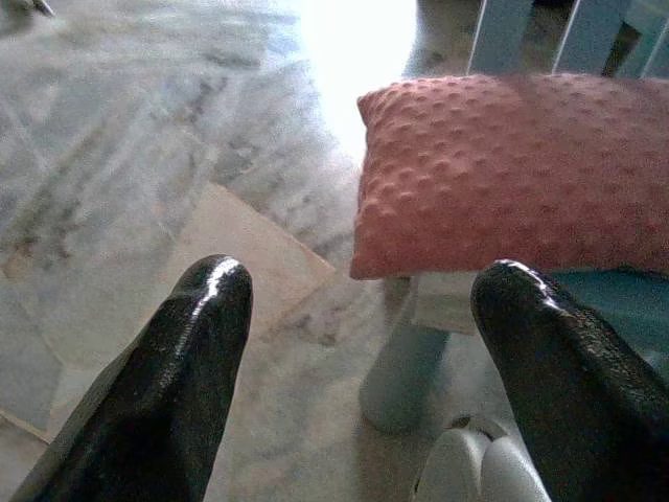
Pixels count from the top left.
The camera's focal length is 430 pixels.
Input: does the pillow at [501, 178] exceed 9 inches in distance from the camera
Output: Yes
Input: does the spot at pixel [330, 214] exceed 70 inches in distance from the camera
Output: No
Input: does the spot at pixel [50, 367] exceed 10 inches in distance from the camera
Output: Yes
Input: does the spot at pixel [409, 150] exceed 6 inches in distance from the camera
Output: Yes
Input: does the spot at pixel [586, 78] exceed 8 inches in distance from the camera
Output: Yes
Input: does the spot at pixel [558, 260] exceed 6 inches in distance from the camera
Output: Yes
